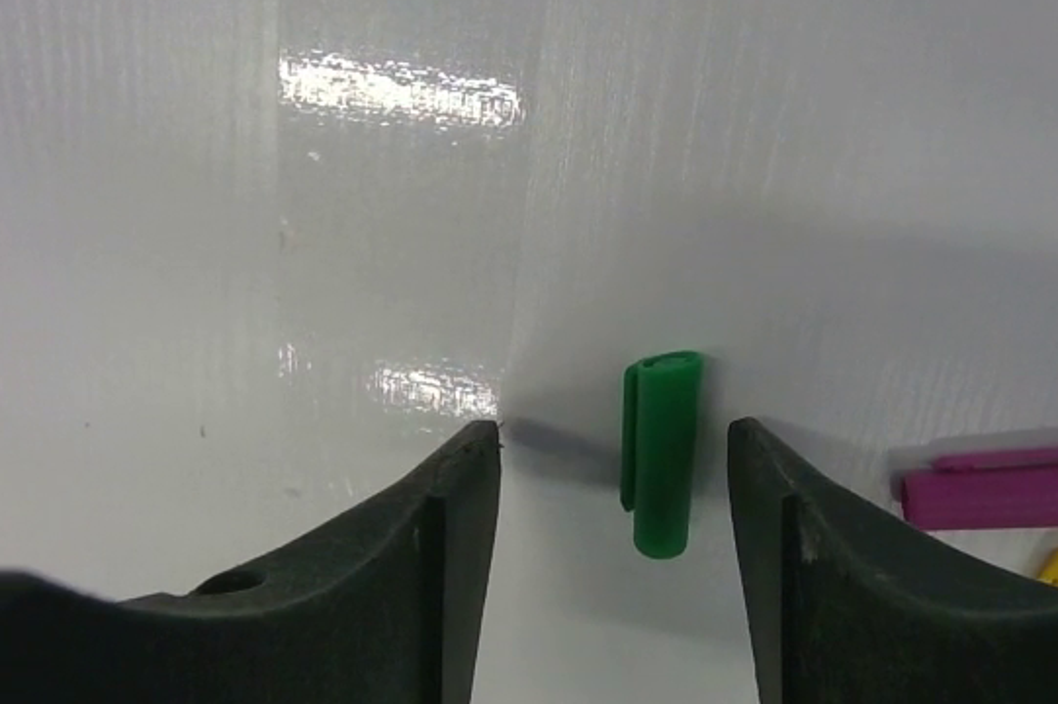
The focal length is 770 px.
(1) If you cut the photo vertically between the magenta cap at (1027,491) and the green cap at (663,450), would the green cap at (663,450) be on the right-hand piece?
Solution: no
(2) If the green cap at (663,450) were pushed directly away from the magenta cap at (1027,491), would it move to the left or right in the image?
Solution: left
